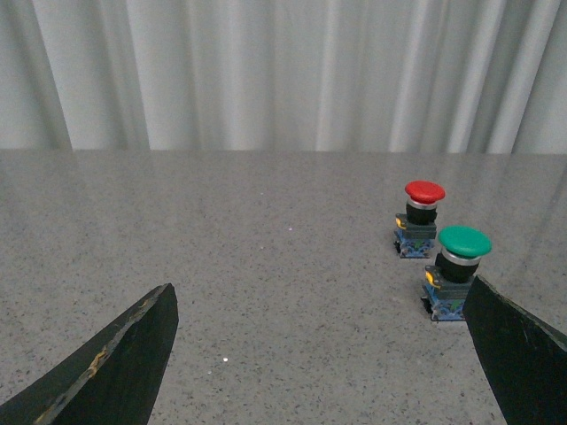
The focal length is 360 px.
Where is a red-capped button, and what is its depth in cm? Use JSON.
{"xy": [423, 192], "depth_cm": 34.2}
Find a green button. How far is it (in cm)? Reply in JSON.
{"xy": [463, 241], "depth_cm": 27.0}
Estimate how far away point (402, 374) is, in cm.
25.2
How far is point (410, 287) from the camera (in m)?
0.335
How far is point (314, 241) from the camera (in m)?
0.404
